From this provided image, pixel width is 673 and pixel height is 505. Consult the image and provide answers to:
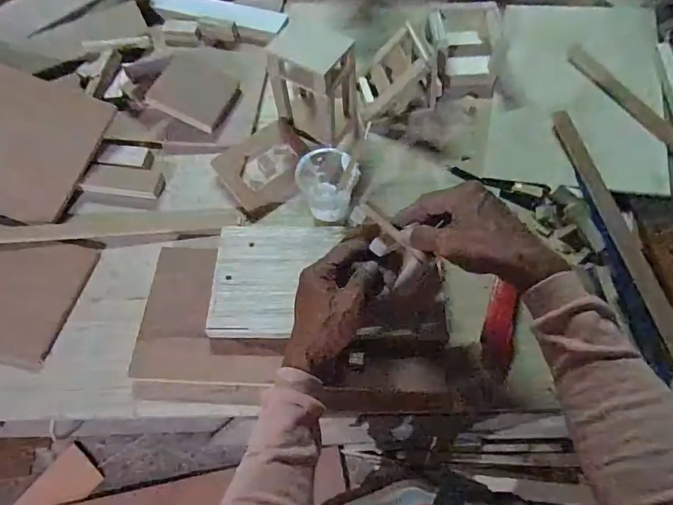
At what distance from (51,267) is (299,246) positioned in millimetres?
437

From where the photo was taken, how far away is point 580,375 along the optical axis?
0.306 m

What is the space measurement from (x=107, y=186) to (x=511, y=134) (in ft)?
1.917

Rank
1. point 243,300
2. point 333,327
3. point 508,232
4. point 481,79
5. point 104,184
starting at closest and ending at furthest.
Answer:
point 508,232
point 333,327
point 243,300
point 104,184
point 481,79

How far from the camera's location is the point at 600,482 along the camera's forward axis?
0.960ft

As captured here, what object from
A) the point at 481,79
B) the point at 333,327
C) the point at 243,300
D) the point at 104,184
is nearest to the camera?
the point at 333,327

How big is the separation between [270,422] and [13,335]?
0.500 m

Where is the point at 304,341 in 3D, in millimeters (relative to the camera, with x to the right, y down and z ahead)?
(-29, 80, 392)

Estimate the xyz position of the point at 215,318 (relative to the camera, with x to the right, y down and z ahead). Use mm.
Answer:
(-136, 74, 486)

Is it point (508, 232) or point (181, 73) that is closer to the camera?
point (508, 232)

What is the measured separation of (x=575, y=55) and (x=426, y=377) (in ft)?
1.857

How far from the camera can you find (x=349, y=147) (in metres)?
0.630

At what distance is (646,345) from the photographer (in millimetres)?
485

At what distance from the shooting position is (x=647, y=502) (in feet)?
0.897

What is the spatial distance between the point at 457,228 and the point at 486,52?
425mm

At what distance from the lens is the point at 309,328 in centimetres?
39.5

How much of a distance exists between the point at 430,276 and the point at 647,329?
25.1cm

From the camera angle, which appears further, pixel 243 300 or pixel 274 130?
pixel 274 130

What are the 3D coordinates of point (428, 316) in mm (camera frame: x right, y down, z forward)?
(104, 72, 488)

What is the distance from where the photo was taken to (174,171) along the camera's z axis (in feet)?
2.012

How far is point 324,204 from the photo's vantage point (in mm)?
548

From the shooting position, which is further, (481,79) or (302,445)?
(481,79)

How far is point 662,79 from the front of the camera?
619 millimetres
